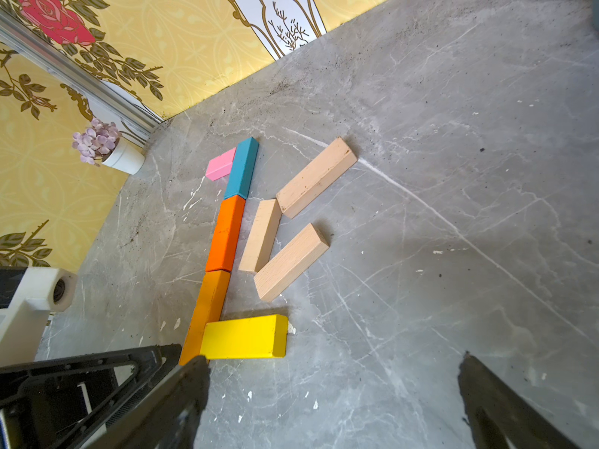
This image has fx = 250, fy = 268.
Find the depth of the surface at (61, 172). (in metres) 0.631 meters
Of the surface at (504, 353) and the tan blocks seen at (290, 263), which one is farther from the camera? the tan blocks seen at (290, 263)
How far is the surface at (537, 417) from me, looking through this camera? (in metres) 0.059 meters
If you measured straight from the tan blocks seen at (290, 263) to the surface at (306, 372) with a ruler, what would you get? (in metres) 0.082 meters
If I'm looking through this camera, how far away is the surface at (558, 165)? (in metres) 0.145 meters
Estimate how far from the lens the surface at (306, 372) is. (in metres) 0.193 meters
